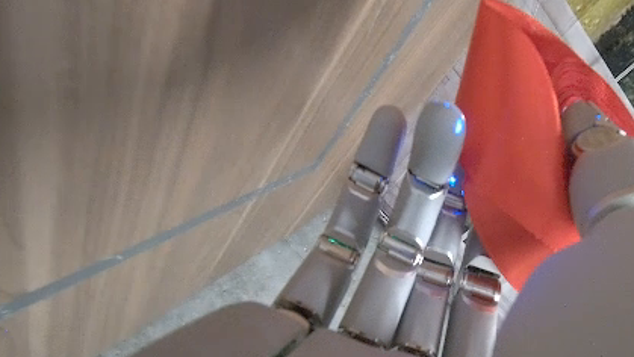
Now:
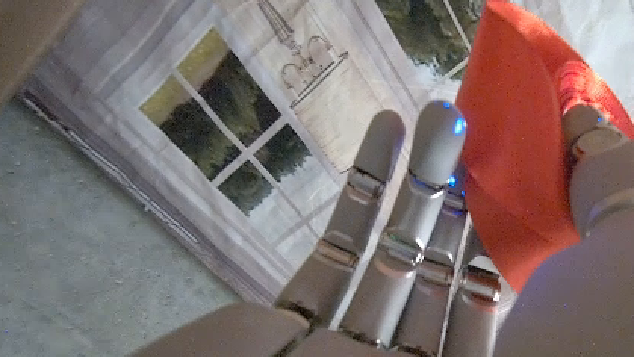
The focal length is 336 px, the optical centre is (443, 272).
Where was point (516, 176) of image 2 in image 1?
moved
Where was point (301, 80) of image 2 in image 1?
hidden
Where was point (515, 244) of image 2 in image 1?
moved
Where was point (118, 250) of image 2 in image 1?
hidden
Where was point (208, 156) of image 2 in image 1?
hidden
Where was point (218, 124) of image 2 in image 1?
hidden
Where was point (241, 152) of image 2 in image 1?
hidden
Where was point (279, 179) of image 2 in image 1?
hidden
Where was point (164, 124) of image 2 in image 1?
hidden
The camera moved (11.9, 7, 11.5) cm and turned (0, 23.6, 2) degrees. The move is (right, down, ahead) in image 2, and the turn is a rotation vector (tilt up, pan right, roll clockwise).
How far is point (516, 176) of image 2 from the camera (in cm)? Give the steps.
Same point in image 1: it moved, so can't triangulate
Depth by eye ≈ 10.6 cm
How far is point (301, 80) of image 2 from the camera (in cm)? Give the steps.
Same point in image 1: hidden, so can't triangulate
Depth by eye ≈ 46.8 cm
